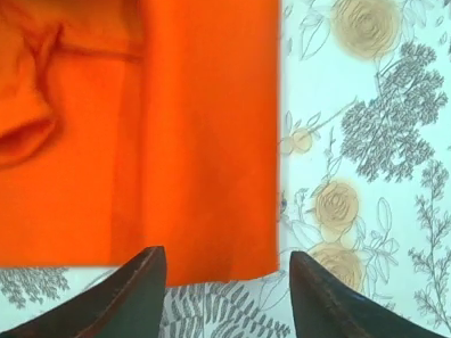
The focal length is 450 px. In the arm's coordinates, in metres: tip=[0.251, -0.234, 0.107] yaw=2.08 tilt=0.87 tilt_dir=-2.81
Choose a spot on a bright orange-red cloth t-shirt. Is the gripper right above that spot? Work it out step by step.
Bright orange-red cloth t-shirt: at (75, 96)
Where the gripper would land: (198, 239)
Offset right in the picture ≈ -0.059 m
Offset up in the picture ≈ 0.069 m
Picture right, in the arm's axes = (cos(yaw), sin(yaw)) = (cos(2.08), sin(2.08)) = (-0.487, 0.873)
Picture up, in the arm's axes = (-sin(yaw), cos(yaw)) = (-0.873, -0.487)
Move = offset right × picture right + offset up × picture up = -0.059 × (-0.487, 0.873) + 0.069 × (-0.873, -0.487) = (-0.032, -0.085) m
New position = tip + move = (0.251, -0.234) + (-0.032, -0.085) = (0.219, -0.319) m
Length of the move = √((-0.032)² + (-0.085)²) = 0.091 m
Lined up (within 0.02 m)? 0.091 ≥ 0.02, so no
